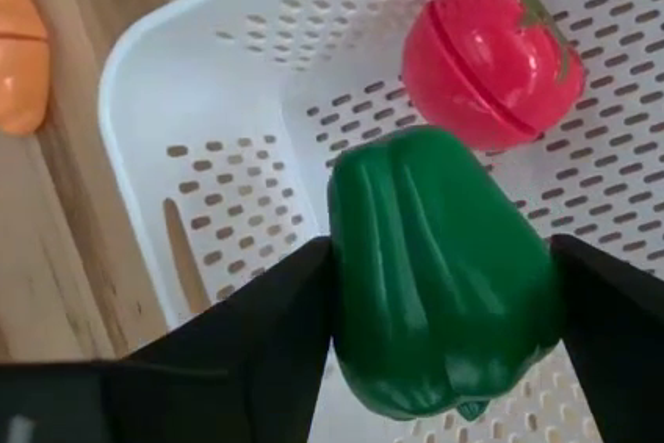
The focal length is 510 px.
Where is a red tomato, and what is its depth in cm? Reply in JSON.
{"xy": [490, 57], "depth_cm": 13.9}
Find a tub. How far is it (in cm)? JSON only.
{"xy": [141, 60], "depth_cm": 12.9}
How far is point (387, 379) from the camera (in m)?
0.09
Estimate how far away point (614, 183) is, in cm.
18.6
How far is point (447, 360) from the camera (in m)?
0.09
